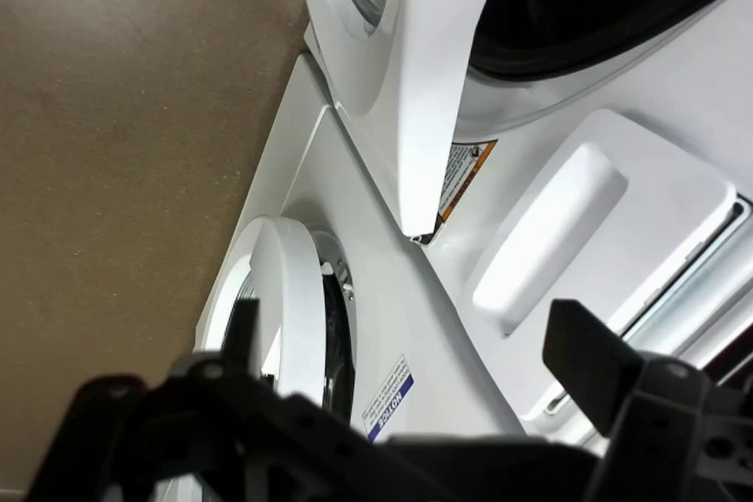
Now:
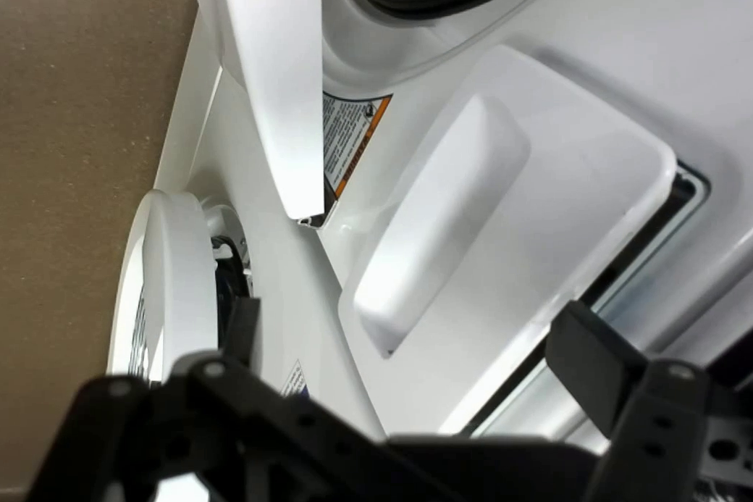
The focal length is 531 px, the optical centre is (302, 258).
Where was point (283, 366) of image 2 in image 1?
[382, 361]
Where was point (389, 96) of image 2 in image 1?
[494, 141]
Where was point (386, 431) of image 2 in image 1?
[500, 395]
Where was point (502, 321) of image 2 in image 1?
[601, 306]
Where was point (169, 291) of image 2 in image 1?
[287, 297]
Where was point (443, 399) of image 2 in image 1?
hidden
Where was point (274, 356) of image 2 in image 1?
[373, 353]
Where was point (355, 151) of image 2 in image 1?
[462, 183]
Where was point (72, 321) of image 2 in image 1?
[153, 336]
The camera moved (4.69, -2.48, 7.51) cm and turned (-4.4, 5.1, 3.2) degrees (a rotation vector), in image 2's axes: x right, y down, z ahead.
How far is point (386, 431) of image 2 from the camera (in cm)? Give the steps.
Match in image 1: (500, 395)
Lens distortion: small
Corrected for the turn = (500, 395) rotated by (4.4, -5.1, -3.2) degrees = (451, 340)
Shift in y = 340 - 431 = -91 px
Pixels from centre = 340 - 258 = 82 px
Depth = (focal length × move down - pixels from centre × move ahead) / shift = (531 × (-2.48) - 82 × 7.51) / (-91) = (-1316.88 - 615.82) / (-91) = -1932.7 / (-91) = 21.2 cm
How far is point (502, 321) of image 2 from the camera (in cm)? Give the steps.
Match in image 1: (601, 306)
Lens distortion: small
Corrected for the turn = (601, 306) rotated by (4.4, -5.1, -3.2) degrees = (542, 249)
Shift in y = 249 - 321 = -72 px
Pixels from centre = 249 - 258 = -9 px
Depth = (focal length × move down - pixels from centre × move ahead) / shift = (531 × (-2.48) - (-9) × 7.51) / (-72) = (-1316.88 - (-67.59)) / (-72) = -1249.29 / (-72) = 17.4 cm
